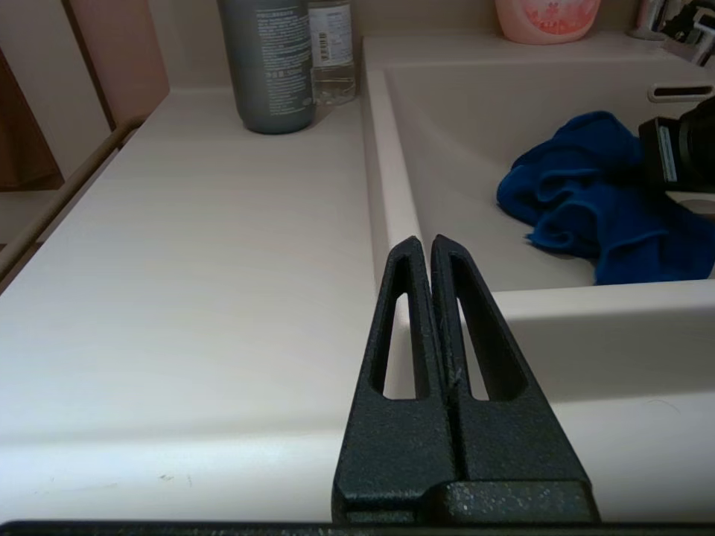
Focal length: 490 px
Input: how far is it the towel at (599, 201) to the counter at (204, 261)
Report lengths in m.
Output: 0.271 m
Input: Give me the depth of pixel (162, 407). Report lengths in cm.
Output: 22.9 cm
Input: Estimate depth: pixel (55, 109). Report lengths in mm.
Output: 597 mm
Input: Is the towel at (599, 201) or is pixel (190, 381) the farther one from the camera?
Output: The towel at (599, 201)
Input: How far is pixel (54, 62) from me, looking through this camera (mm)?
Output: 559 mm
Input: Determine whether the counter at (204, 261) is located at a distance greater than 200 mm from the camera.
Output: Yes
